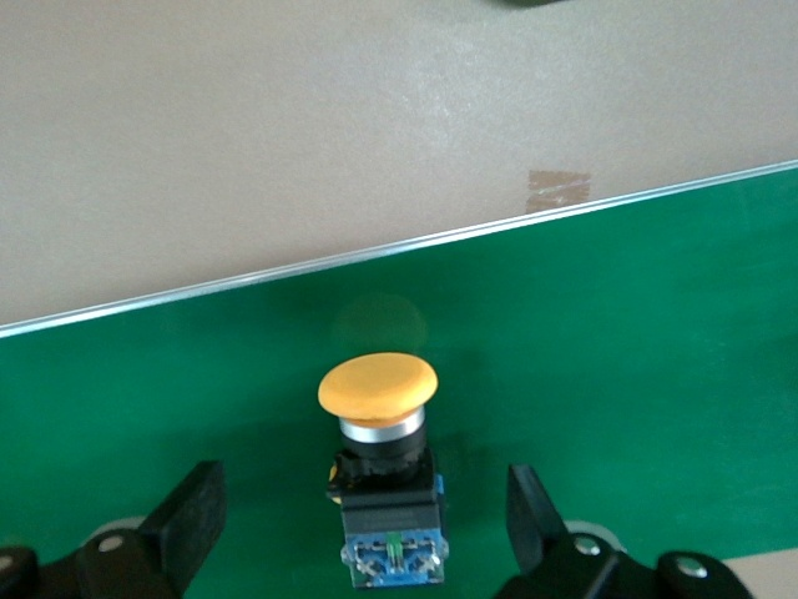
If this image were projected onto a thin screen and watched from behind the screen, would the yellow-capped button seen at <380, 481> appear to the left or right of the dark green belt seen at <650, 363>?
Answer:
right
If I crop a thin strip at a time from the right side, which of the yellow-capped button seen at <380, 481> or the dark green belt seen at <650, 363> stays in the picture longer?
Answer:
the yellow-capped button
